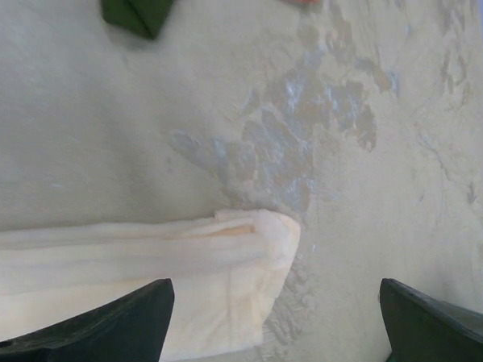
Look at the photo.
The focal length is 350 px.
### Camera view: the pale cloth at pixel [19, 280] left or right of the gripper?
left

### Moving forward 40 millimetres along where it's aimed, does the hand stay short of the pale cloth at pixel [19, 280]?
nope

